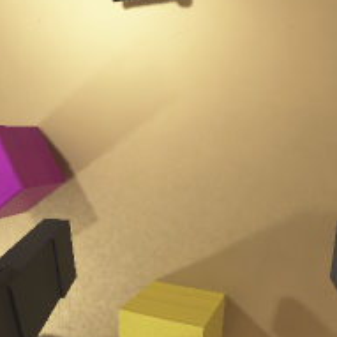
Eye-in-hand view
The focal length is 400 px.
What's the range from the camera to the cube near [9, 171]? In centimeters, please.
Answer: The depth is 23.5 centimeters.
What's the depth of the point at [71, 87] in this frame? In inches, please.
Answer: 10.5 inches or so.
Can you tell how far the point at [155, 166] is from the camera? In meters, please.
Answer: That's 0.248 meters.
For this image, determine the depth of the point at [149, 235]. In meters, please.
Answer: About 0.254 meters.
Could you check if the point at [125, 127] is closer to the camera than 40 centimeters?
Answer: yes
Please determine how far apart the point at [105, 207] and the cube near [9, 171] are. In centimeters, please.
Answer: Roughly 6.8 centimeters in a straight line.
